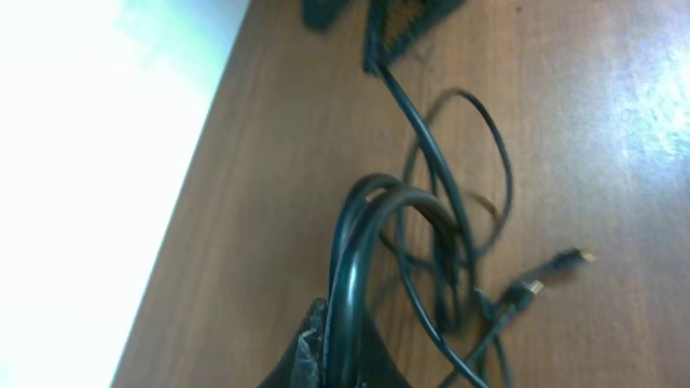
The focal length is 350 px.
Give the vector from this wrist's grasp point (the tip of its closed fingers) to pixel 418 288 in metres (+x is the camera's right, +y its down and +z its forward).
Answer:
(0.072, 0.057, 0.243)

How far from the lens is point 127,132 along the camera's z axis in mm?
521

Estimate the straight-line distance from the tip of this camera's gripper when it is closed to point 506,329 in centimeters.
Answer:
25.0

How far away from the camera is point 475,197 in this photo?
350 millimetres

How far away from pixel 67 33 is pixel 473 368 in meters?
0.62

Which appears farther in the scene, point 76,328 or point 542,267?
point 76,328

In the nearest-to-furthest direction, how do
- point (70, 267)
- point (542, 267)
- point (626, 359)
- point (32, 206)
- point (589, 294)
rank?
point (626, 359), point (589, 294), point (542, 267), point (32, 206), point (70, 267)

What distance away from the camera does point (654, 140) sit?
297 millimetres

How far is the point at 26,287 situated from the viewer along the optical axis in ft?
1.33

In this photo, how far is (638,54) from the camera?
1.095 ft

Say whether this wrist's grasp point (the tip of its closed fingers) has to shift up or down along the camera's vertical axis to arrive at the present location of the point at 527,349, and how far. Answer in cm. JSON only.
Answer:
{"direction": "down", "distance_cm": 9.1}

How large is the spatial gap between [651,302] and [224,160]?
0.54 m

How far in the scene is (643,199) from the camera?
0.932ft

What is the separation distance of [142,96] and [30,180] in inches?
7.77

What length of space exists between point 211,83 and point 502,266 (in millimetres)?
599

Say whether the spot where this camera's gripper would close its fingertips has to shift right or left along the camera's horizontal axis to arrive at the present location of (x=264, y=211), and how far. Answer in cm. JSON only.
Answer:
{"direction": "left", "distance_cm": 11.0}

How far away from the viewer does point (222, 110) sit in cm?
63.4

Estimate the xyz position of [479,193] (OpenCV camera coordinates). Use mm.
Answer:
(134, -1, 350)

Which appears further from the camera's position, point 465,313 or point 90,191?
point 90,191

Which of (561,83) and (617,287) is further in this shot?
(561,83)

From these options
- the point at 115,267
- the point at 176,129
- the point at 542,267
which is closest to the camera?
the point at 542,267

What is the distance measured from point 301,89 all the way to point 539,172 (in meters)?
0.37

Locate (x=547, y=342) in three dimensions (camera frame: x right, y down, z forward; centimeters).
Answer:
(15.9, 11.7, 27.4)

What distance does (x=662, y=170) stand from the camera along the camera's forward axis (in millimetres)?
286

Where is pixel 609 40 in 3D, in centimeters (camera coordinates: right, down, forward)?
(26.9, -15.7, 35.3)

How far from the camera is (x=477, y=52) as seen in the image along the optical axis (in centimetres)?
42.4

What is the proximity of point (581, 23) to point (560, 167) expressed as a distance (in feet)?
0.58
